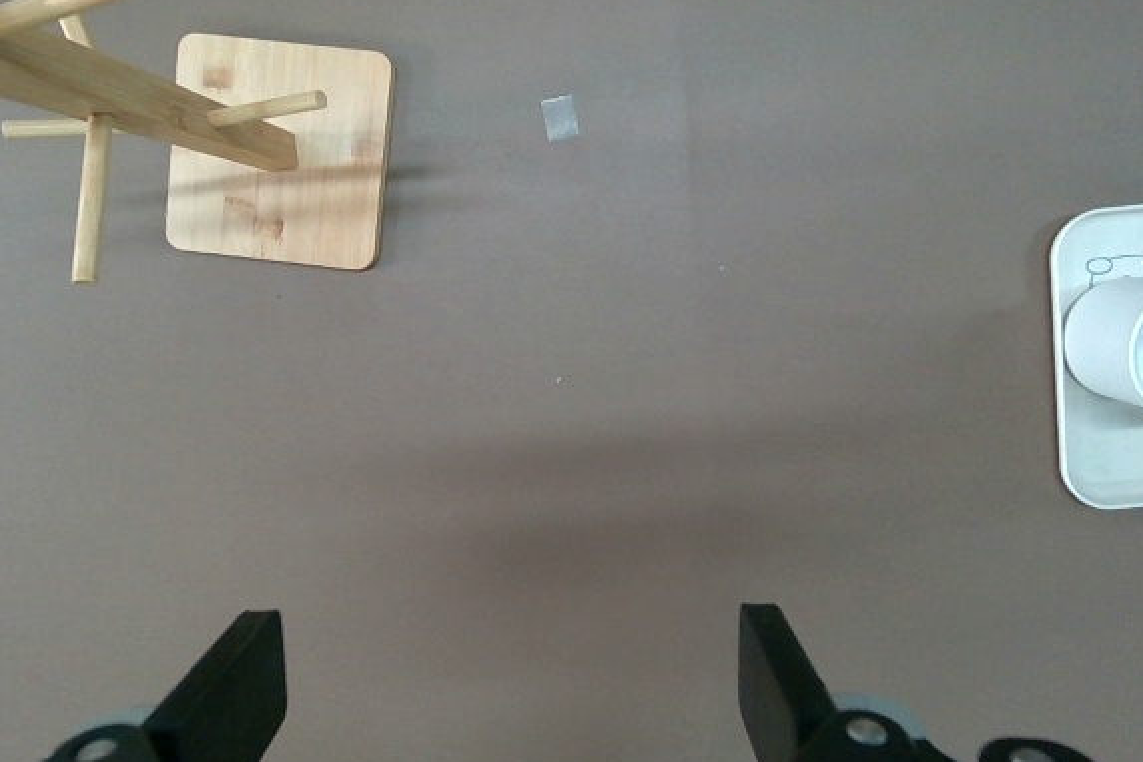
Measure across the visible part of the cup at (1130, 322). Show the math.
Actual span ~ 8.6 cm
Endpoints: (1130, 278), (1130, 403)
Apparent span = 403 - 278 = 125 px
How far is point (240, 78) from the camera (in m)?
0.57
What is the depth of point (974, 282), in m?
0.56
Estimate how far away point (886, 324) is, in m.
0.57
